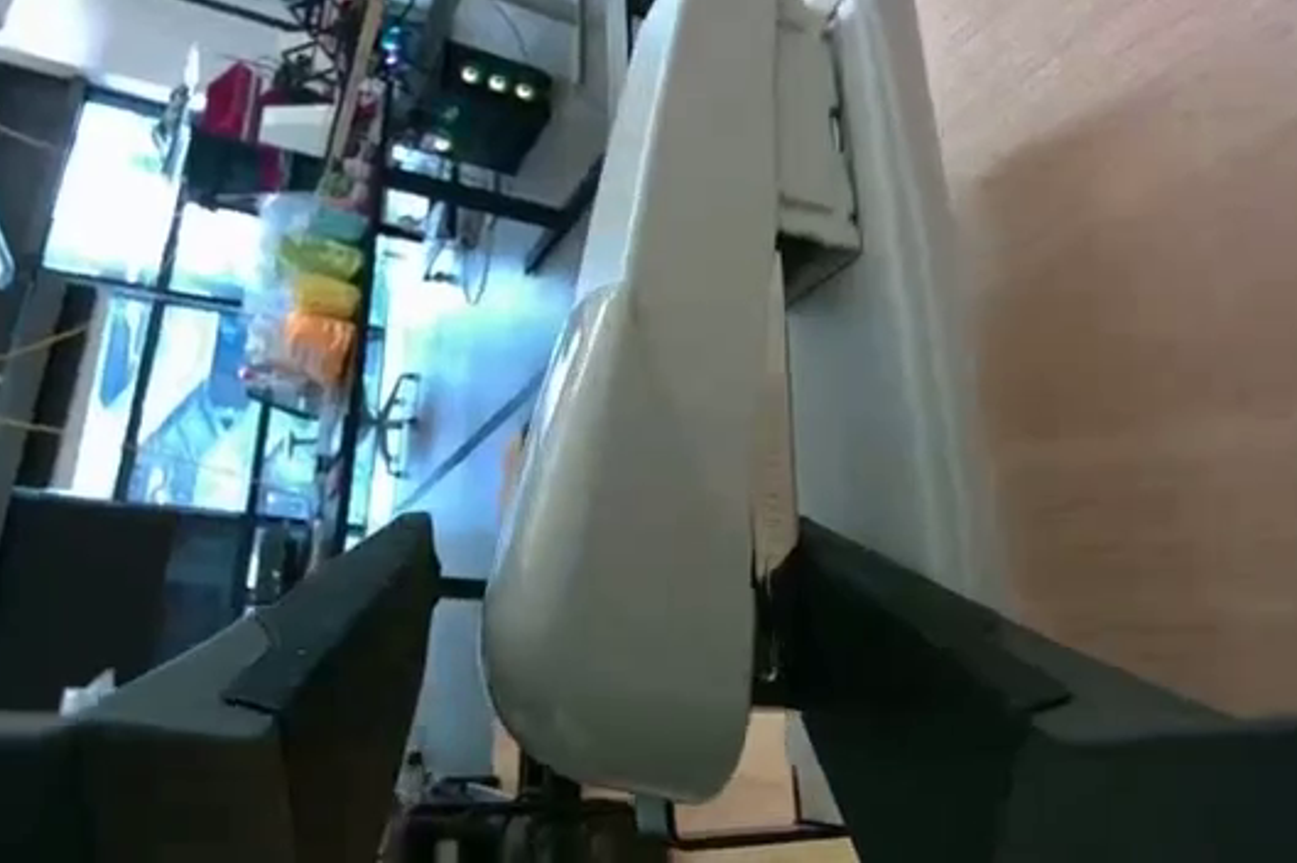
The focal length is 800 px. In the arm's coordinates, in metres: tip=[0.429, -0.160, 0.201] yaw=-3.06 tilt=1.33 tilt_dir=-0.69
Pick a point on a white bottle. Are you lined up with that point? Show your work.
White bottle: at (660, 471)
Going straight down, the gripper lands: right of the image
Offset right in the image ≈ 0.023 m (measured in the arm's xy plane; from this camera angle, the point appears left of the landing spot)
Offset up in the image ≈ 0.004 m
Image right, in the arm's axes = (cos(yaw), sin(yaw)) = (cos(-3.06), sin(-3.06)) = (-0.997, -0.082)
Image up, in the arm's axes = (-sin(yaw), cos(yaw)) = (0.082, -0.997)
Move = offset right * image right + offset up * image up = 0.023 * (-0.997, -0.082) + 0.004 * (0.082, -0.997) = (-0.023, -0.006) m
New position = tip + move = (0.429, -0.160) + (-0.023, -0.006) = (0.406, -0.166) m
Distance to move = sqrt((-0.023)^2 + (-0.006)^2) = 0.024 m
Lined up (within 0.02 m)? 0.024 >= 0.02, so no
